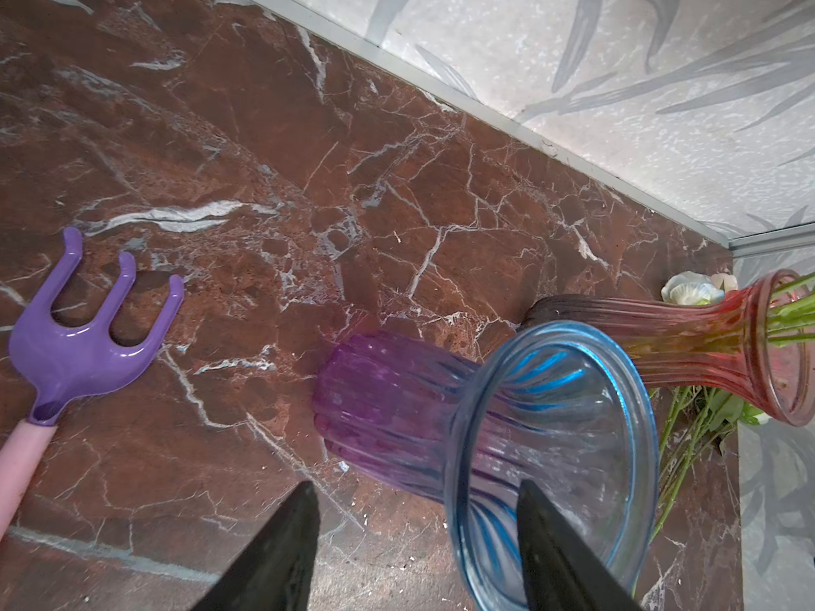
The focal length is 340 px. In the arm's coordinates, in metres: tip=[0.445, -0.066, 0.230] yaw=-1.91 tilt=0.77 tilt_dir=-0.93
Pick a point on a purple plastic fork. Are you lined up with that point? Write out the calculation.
Purple plastic fork: at (70, 361)
Where the gripper would land, going straight down: (294, 405)
Gap right in the image ≈ -0.139 m
Gap up in the image ≈ 0.035 m
Image right, in the arm's axes = (cos(yaw), sin(yaw)) = (cos(-1.91), sin(-1.91)) = (-0.333, -0.943)
Image up, in the arm's axes = (-sin(yaw), cos(yaw)) = (0.943, -0.333)
Move = gap right · image right + gap up · image up = -0.139 · (-0.333, -0.943) + 0.035 · (0.943, -0.333) = (0.079, 0.119) m
Target = tip + move = (0.445, -0.066) + (0.079, 0.119) = (0.524, 0.053) m
Length of the move = √(0.079² + 0.119²) = 0.143 m
Lined up (within 0.02 m)? 0.143 ≥ 0.02, so no
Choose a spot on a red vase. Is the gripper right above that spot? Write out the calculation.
Red vase: at (688, 344)
Where the gripper would land, going straight down: (294, 405)
Gap right in the image ≈ 0.260 m
Gap up in the image ≈ 0.043 m
Image right, in the arm's axes = (cos(yaw), sin(yaw)) = (cos(-1.91), sin(-1.91)) = (-0.333, -0.943)
Image up, in the arm's axes = (-sin(yaw), cos(yaw)) = (0.943, -0.333)
Move = gap right · image right + gap up · image up = 0.260 · (-0.333, -0.943) + 0.043 · (0.943, -0.333) = (-0.046, -0.259) m
Target = tip + move = (0.445, -0.066) + (-0.046, -0.259) = (0.399, -0.325) m
Length of the move = √((-0.046)² + (-0.259)²) = 0.263 m
Lined up (within 0.02 m)? 0.263 ≥ 0.02, so no
